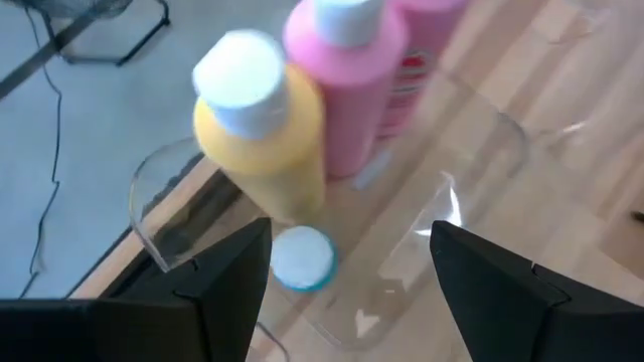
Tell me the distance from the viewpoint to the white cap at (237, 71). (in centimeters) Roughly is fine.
9

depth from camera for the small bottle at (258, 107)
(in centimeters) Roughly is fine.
10

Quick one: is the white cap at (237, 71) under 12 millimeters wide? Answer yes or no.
No.

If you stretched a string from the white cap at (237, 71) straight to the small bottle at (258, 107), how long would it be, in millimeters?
11

